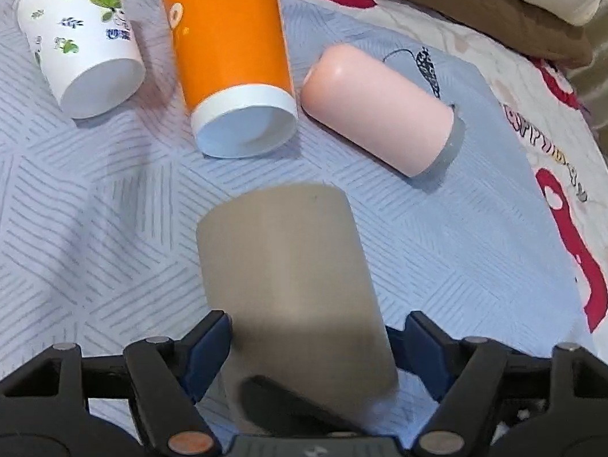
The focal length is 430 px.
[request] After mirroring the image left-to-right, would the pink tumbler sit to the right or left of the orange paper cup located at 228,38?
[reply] Left
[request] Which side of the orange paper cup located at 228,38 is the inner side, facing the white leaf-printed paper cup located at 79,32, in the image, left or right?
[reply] Left
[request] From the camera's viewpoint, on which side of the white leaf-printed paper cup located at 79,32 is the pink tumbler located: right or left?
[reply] Right
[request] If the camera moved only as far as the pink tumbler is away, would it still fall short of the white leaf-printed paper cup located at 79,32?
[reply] No
